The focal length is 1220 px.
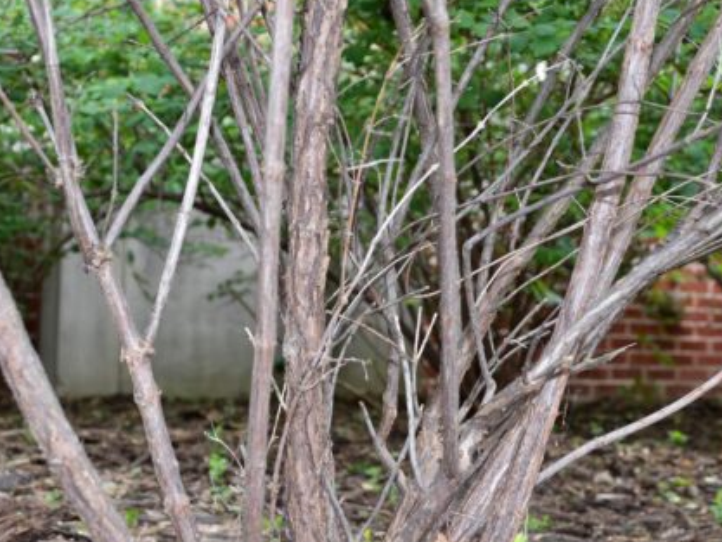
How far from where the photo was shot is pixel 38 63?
3770mm

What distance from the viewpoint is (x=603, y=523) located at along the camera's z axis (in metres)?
3.78

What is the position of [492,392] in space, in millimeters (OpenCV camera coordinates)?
(231, 212, 2131)

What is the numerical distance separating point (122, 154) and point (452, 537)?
103 inches

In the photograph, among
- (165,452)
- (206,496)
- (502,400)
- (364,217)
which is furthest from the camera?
(364,217)

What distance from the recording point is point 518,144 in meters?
2.37

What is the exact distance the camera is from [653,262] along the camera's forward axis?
6.88 ft

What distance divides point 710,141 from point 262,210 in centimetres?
276

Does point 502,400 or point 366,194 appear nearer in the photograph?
point 502,400

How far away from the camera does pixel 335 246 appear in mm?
4484

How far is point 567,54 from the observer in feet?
7.72

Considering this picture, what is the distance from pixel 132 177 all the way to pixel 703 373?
5.03 metres

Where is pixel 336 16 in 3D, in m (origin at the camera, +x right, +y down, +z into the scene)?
(-0.04, -0.40, 1.90)

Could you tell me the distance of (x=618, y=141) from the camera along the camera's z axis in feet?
7.05

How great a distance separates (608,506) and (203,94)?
8.47ft

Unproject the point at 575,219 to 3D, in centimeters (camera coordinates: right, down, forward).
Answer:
(72, -17, 408)

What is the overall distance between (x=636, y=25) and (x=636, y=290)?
1.59 ft

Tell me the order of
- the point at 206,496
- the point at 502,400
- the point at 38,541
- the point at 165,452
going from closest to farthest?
the point at 165,452, the point at 502,400, the point at 38,541, the point at 206,496

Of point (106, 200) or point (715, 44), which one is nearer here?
point (715, 44)

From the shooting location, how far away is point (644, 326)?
7.98 m

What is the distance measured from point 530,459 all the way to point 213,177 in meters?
2.94

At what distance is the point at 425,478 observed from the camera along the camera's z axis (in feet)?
7.07

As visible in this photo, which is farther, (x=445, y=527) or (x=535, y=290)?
(x=535, y=290)
